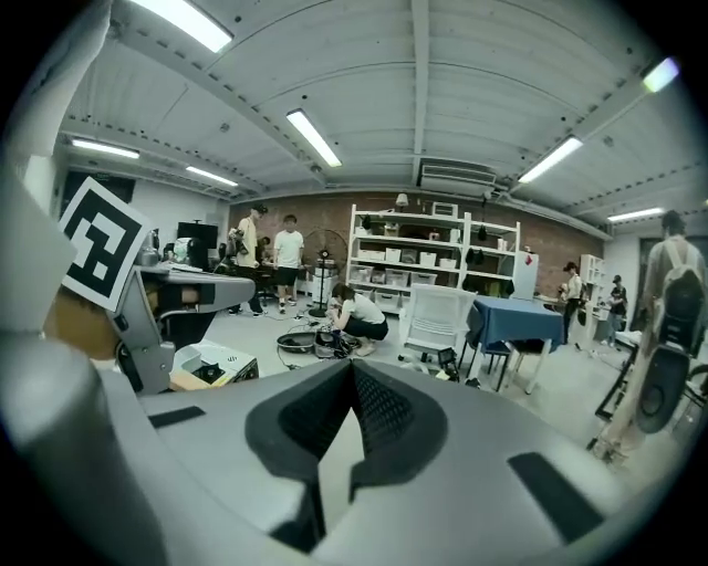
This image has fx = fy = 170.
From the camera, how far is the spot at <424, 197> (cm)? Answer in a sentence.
The estimated depth of the spot at <424, 197> from the camera is 293.2 centimetres.
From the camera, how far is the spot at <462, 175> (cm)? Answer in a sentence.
The estimated depth of the spot at <462, 175> from the camera is 214.8 centimetres.
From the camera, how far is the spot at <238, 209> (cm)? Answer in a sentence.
The estimated depth of the spot at <238, 209> from the camera is 424.1 centimetres.
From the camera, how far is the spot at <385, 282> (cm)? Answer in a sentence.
The estimated depth of the spot at <385, 282> from the camera is 290.5 centimetres.
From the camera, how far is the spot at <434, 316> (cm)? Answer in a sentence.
The estimated depth of the spot at <434, 316> from the camera is 119.0 centimetres.
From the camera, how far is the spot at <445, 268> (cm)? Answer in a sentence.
The estimated depth of the spot at <445, 268> from the camera is 254.0 centimetres.
